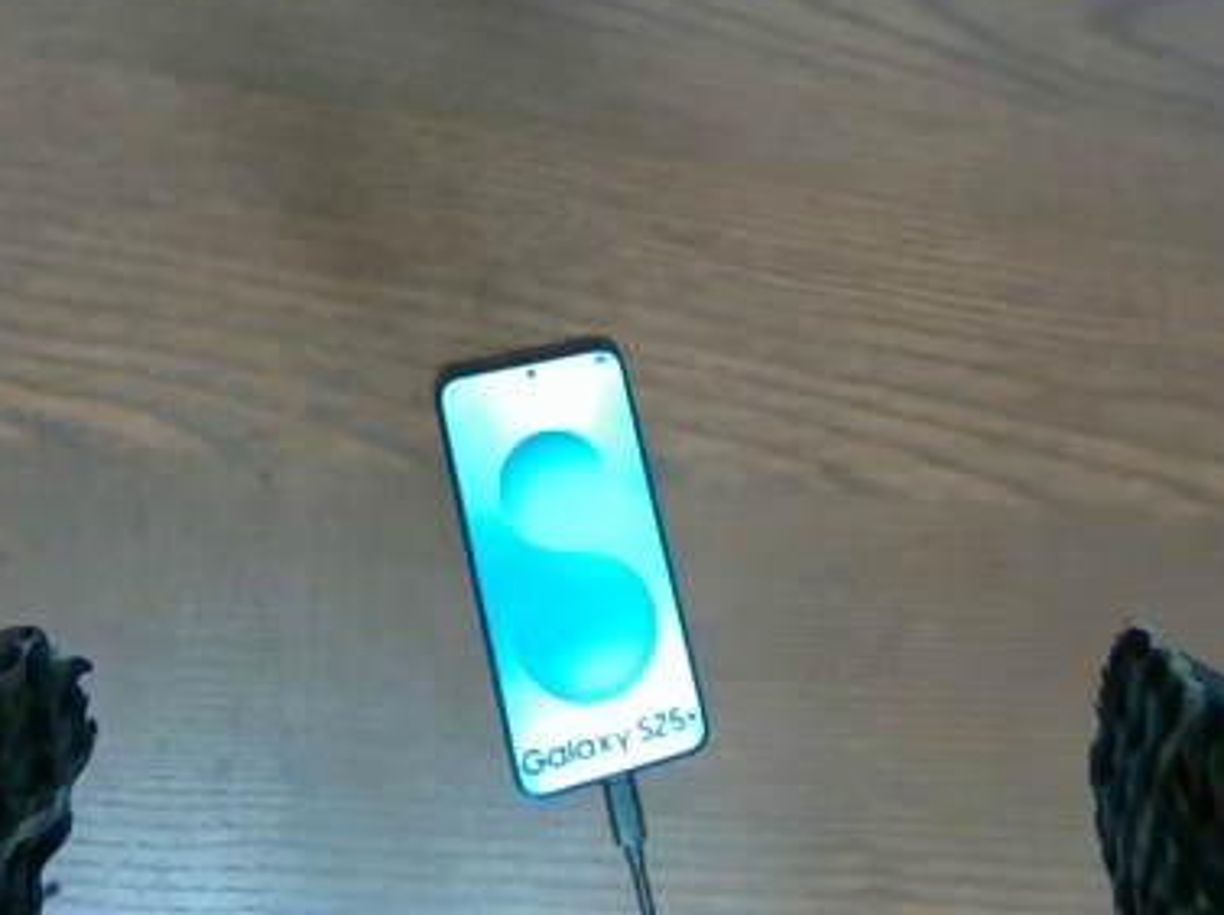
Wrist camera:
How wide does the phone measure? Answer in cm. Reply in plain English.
7.2 centimeters wide.

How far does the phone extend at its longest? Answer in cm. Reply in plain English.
I'd put the phone at 16.0 centimeters.

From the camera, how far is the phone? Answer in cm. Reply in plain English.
38.9 centimeters from the camera.

